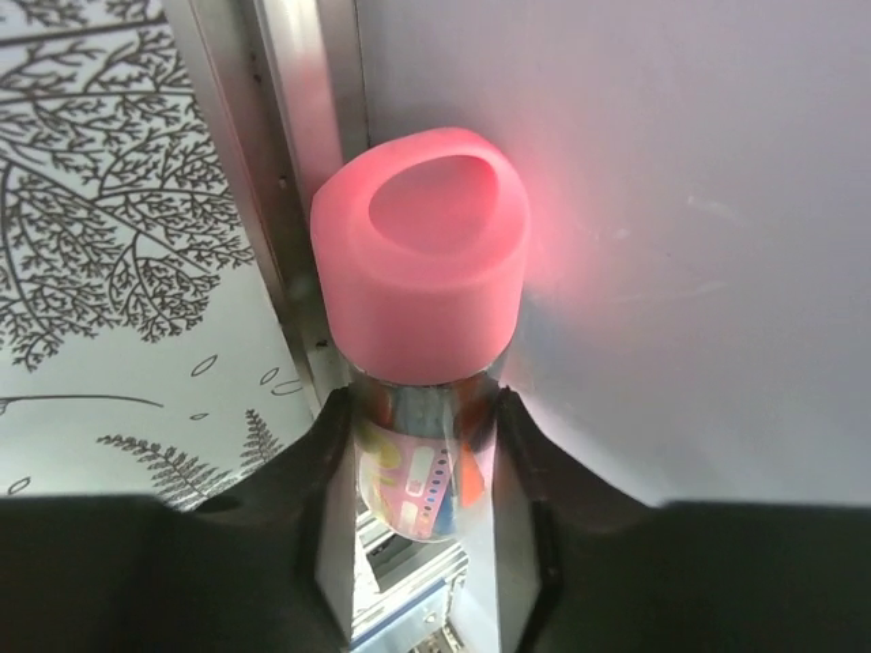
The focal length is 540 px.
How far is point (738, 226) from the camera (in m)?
0.07
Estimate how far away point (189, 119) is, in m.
0.07
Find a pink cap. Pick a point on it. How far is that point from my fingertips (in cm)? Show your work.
Where the fingertips would meet: pixel (431, 401), depth: about 14.9 cm
Pink cap: pixel (422, 223), depth: about 8.6 cm
Ahead = object depth - fingertip depth = 8.6 - 14.9 = -6.3 cm
Right of the fingertips: about -0.1 cm
Down from the fingertips: about -3.7 cm
Total distance = sqrt(ahead^2 + right^2 + down^2) = sqrt((-6.3)^2 + (-0.1)^2 + (-3.7)^2) = 7.3 cm
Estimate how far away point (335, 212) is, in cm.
8.4
